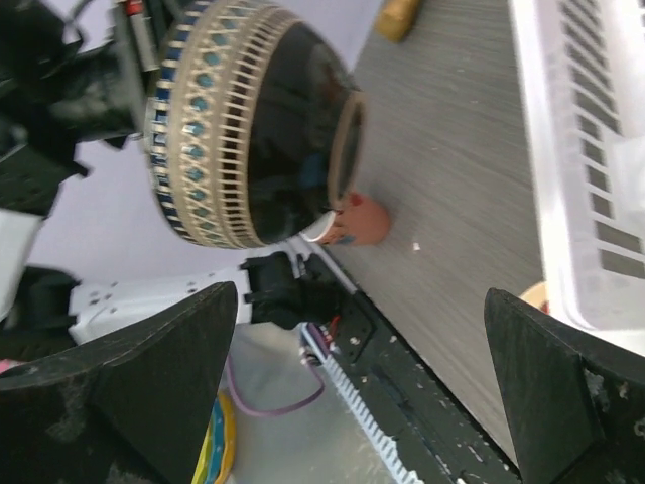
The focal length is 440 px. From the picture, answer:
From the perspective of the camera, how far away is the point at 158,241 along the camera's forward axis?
83.0 cm

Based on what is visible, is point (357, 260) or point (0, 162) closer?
point (0, 162)

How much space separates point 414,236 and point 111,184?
20.00 inches

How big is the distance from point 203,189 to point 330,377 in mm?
528

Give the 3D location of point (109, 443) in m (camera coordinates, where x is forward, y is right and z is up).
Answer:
(0.081, -0.038, -0.036)

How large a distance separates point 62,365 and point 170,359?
0.026m

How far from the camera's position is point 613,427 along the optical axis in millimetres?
67

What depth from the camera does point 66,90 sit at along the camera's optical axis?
28.9 cm

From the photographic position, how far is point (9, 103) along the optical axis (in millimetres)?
289

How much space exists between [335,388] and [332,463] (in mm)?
99

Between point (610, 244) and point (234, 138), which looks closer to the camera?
point (234, 138)

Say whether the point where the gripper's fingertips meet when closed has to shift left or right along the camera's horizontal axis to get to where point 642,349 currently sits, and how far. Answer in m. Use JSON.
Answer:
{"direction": "right", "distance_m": 0.147}

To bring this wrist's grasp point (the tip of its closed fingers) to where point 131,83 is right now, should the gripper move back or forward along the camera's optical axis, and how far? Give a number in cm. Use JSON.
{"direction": "forward", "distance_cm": 9.9}

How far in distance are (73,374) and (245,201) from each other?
0.099 metres

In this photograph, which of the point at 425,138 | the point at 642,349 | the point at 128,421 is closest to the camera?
the point at 128,421

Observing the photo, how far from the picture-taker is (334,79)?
174 millimetres

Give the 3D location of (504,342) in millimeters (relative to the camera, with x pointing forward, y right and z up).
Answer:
(122, 53, -29)

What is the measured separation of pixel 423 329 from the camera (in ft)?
1.676

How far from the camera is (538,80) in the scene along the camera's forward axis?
280 mm

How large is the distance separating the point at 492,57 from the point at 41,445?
55.0 centimetres

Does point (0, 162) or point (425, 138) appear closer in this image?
point (0, 162)

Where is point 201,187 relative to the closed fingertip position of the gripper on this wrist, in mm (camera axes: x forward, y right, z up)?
(13, -55, 37)

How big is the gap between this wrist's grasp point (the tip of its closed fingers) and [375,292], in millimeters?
454

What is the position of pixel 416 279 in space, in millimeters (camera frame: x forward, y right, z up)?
(535, 118, -47)

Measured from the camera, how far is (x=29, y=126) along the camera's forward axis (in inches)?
11.88

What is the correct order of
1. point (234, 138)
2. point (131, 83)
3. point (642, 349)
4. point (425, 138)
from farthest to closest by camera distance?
point (425, 138) > point (131, 83) > point (642, 349) > point (234, 138)

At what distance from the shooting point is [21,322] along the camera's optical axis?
18.92 inches
